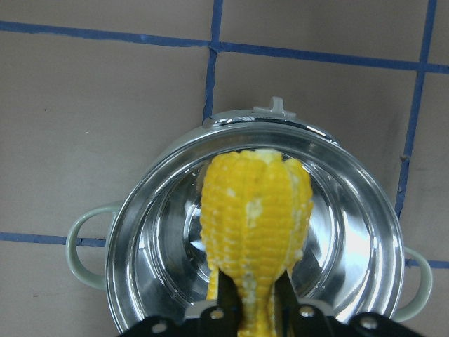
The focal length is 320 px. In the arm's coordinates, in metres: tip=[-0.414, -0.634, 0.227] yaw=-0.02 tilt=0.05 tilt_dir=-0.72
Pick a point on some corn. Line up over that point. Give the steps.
Corn: pixel (256, 196)
Going straight down, the gripper lands at: (251, 286)
Error right in the picture: about 0.001 m
Error up in the picture: about 0.048 m
Picture right, in the arm's axes = (cos(yaw), sin(yaw)) = (cos(-0.02), sin(-0.02)) = (1.000, -0.020)
Picture up, in the arm's axes = (-sin(yaw), cos(yaw)) = (0.020, 1.000)
Move = error right * picture right + error up * picture up = 0.001 * (1.000, -0.020) + 0.048 * (0.020, 1.000) = (0.002, 0.048) m
New position = tip + move = (-0.414, -0.634) + (0.002, 0.048) = (-0.412, -0.586) m
Distance to move = sqrt(0.002^2 + 0.048^2) = 0.048 m
Already lined up (within 0.02 m)? 0.048 >= 0.02, so no
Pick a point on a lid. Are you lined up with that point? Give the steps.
Lid: pixel (349, 268)
Going straight down, the gripper lands at: (251, 286)
Error right in the picture: about 0.108 m
Error up in the picture: about -0.055 m (measured parallel to the ground, though from here the point appears above the landing spot)
Picture right, in the arm's axes = (cos(yaw), sin(yaw)) = (cos(-0.02), sin(-0.02)) = (1.000, -0.020)
Picture up, in the arm's axes = (-sin(yaw), cos(yaw)) = (0.020, 1.000)
Move = error right * picture right + error up * picture up = 0.108 * (1.000, -0.020) + (-0.055) * (0.020, 1.000) = (0.107, -0.057) m
New position = tip + move = (-0.414, -0.634) + (0.107, -0.057) = (-0.307, -0.691) m
Distance to move = sqrt(0.107^2 + (-0.057)^2) = 0.121 m
Lined up (within 0.02 m)? 0.121 >= 0.02, so no
